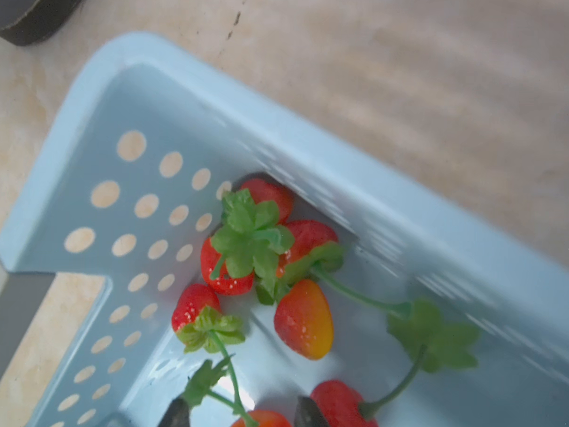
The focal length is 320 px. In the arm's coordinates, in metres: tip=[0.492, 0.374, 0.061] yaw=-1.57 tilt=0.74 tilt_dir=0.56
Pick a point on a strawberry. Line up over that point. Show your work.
Strawberry: pixel (303, 323)
Spot straight below the gripper: (283, 367)
Error right in the picture: about 0.014 m
Error up in the picture: about 0.019 m
Picture right, in the arm's axes = (cos(yaw), sin(yaw)) = (cos(-1.57), sin(-1.57)) = (0.001, -1.000)
Picture up, in the arm's axes = (-sin(yaw), cos(yaw)) = (1.000, 0.001)
Move = error right * picture right + error up * picture up = 0.014 * (0.001, -1.000) + 0.019 * (1.000, 0.001) = (0.019, -0.014) m
New position = tip + move = (0.492, 0.374) + (0.019, -0.014) = (0.511, 0.360) m
Length of the move = sqrt(0.019^2 + (-0.014)^2) = 0.024 m
Lined up already (within 0.02 m)? 0.024 >= 0.02, so no
